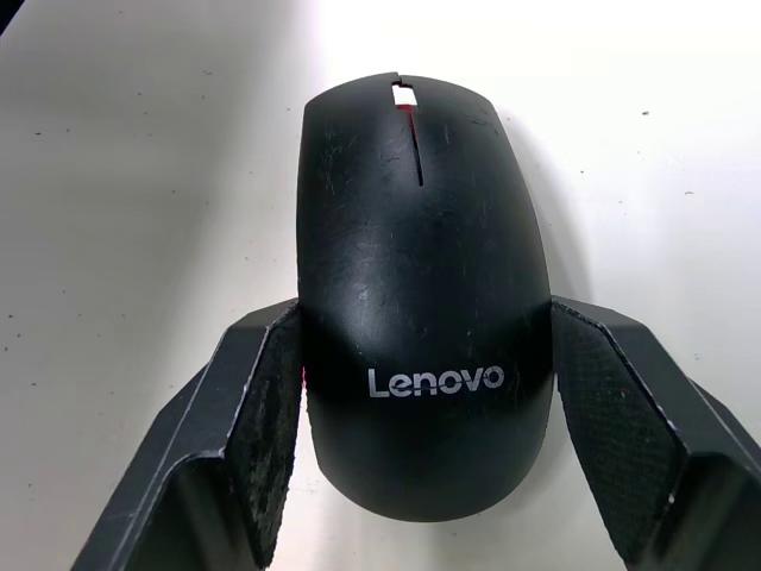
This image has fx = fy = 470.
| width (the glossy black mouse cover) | 5 cm |
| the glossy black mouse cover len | 10 cm |
